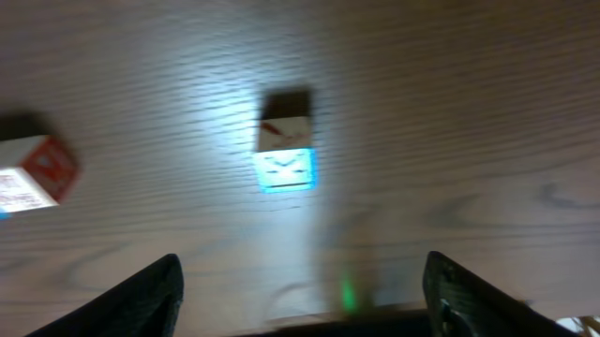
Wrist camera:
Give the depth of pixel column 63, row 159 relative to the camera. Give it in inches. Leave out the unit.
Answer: 7.0
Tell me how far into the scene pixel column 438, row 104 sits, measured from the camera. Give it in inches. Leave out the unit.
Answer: 6.8
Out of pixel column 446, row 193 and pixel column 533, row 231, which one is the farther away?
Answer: pixel column 533, row 231
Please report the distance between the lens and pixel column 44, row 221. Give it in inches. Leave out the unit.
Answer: 8.6
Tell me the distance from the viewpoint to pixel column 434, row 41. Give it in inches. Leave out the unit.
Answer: 5.9
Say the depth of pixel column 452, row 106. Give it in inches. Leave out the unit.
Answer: 6.9
